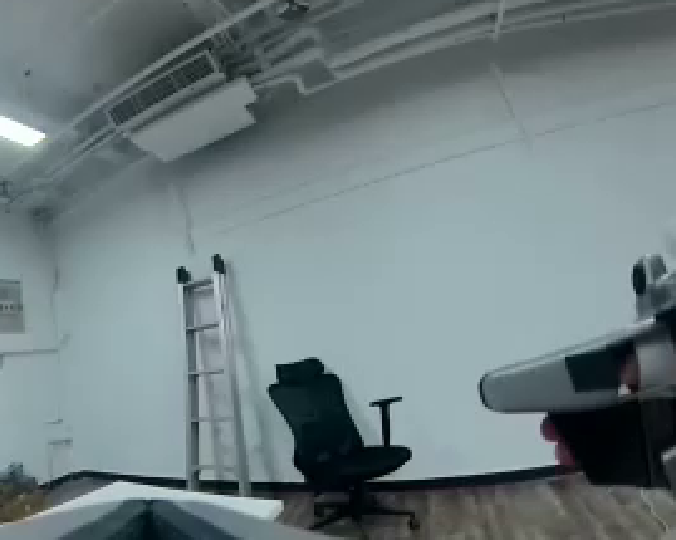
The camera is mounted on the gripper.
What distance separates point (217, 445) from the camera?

It's roughly 96.6 inches from the lens.

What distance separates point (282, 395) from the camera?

It's roughly 85.2 inches from the lens.

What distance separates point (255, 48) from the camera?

It's roughly 85.9 inches from the lens.

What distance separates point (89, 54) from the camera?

It's roughly 75.5 inches from the lens.

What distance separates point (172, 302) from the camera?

It's roughly 103.7 inches from the lens.

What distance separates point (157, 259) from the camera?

It's roughly 106.2 inches from the lens.

